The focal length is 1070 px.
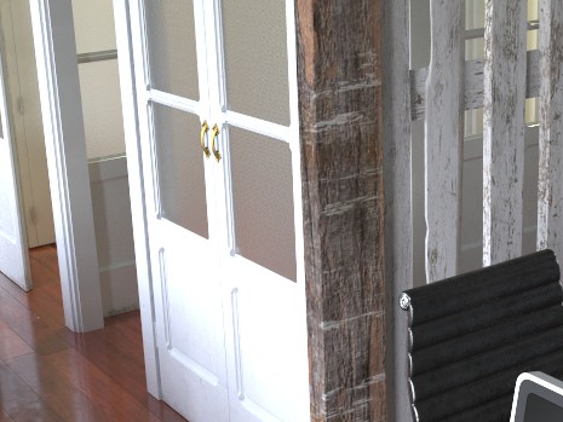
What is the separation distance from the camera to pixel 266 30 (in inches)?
114

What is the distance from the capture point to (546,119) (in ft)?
8.91

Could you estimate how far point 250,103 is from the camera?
10.0ft

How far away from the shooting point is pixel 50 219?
5792 mm

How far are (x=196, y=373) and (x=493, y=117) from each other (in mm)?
1555

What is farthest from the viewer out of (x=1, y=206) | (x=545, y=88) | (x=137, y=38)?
(x=1, y=206)

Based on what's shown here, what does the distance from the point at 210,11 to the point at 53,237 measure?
9.82 feet

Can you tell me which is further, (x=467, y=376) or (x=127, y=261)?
(x=127, y=261)

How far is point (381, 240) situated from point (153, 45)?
1.39m

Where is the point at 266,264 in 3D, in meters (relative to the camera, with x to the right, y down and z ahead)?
(-0.04, 0.16, 3.15)

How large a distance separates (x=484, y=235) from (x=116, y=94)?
7.64 feet

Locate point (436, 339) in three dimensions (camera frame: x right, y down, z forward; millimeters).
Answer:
(314, 260, 2177)

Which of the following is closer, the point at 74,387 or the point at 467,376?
the point at 467,376

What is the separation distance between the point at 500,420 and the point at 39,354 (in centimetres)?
264

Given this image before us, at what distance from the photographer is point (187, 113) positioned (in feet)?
11.1

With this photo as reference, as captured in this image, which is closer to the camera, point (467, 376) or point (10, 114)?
point (467, 376)

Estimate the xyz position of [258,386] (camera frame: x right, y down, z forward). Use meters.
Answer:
(-0.07, 0.55, 3.34)

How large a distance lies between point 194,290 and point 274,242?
598 millimetres

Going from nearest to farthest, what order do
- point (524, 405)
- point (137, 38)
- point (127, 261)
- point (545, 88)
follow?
point (524, 405)
point (545, 88)
point (137, 38)
point (127, 261)

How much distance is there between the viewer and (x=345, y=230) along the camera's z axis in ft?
7.80

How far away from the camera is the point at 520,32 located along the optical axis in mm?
2593

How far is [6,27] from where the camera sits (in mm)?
5434

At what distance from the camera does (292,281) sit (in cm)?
305
